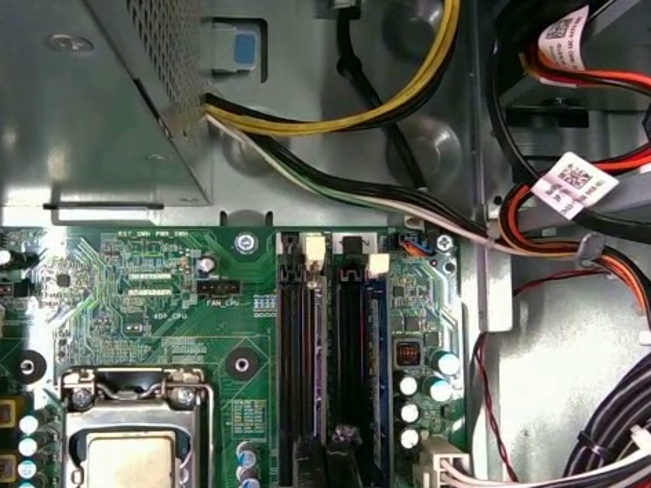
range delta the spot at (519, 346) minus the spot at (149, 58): 129 millimetres.
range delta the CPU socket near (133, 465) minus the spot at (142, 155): 53 millimetres.
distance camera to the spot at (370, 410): 185 millimetres.
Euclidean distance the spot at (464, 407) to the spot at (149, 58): 158 millimetres.
